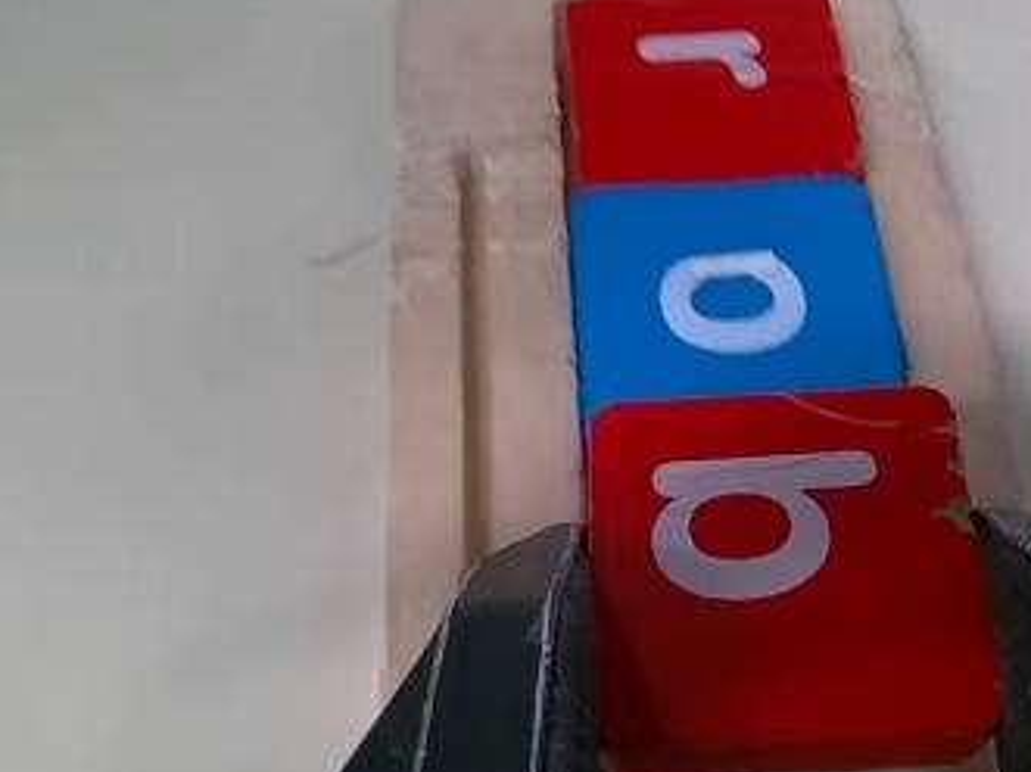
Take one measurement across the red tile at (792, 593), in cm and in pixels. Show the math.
True size ≈ 3.5 cm
Opposite edges: (780, 395), (804, 771)
Size in pixels = √((804 − 780)² + (771 − 395)²) = 377 px
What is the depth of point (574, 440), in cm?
12.4
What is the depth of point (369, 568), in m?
0.119
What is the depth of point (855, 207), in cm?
13.2
